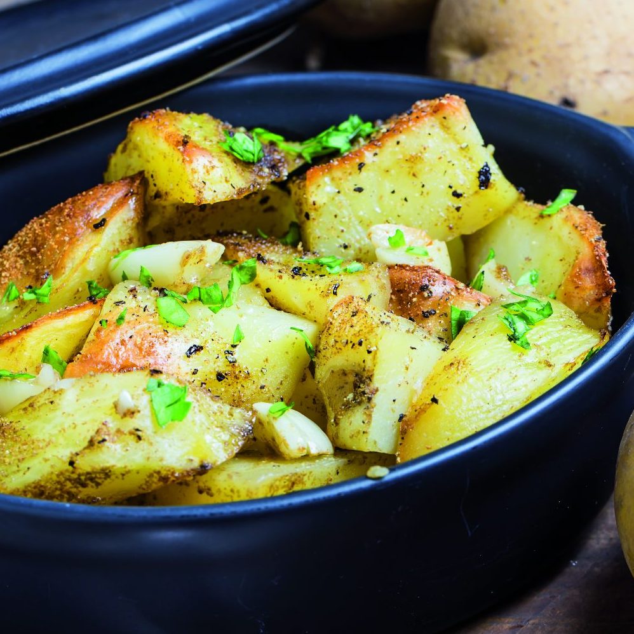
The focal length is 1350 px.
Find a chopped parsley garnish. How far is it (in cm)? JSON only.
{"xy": [333, 264], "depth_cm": 27.9}
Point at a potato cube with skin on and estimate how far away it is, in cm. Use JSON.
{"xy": [199, 345], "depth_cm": 26.1}
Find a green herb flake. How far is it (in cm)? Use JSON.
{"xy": [168, 401], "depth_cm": 24.0}
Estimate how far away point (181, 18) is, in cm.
33.8
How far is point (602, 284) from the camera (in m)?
0.28
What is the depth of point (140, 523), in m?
0.22
